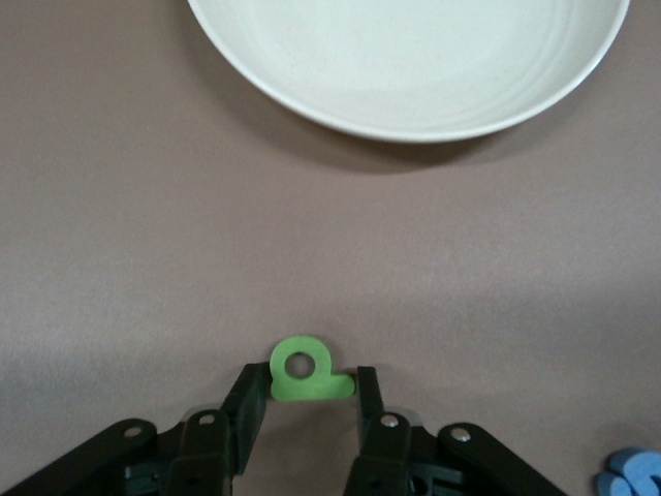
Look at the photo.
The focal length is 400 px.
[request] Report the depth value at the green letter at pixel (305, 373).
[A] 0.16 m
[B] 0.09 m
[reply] A
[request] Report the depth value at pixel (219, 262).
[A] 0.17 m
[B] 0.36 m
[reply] A
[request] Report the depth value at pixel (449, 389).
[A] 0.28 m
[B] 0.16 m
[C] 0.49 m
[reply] B
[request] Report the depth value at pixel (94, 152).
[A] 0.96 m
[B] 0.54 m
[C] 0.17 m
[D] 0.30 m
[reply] C
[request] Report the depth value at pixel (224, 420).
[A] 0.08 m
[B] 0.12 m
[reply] B
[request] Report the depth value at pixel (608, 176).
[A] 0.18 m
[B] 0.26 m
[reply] A
